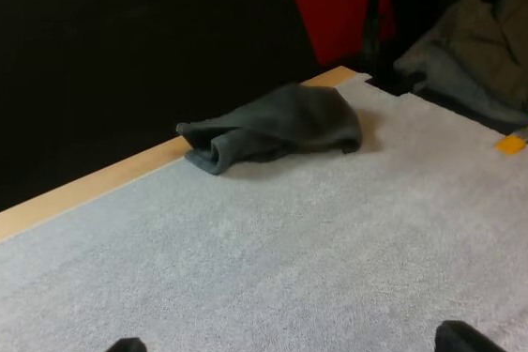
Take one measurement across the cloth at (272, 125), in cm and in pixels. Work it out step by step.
Physical size ≈ 22.8 cm
Opposite edges: (186, 140), (354, 112)
Apparent size = √((354 − 186)² + (140 − 112)²) = 170 px
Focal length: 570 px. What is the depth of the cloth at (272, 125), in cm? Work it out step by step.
Distance from the camera = focal length × physical size ÷ apparent size = 570 × 22.8 ÷ 170 = 76.4 cm
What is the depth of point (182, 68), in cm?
86.1
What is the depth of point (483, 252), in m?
0.595
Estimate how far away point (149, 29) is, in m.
0.809
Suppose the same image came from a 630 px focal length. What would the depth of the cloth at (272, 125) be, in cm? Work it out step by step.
Distance from the camera = focal length × physical size ÷ apparent size = 630 × 22.8 ÷ 170 = 84.5 cm
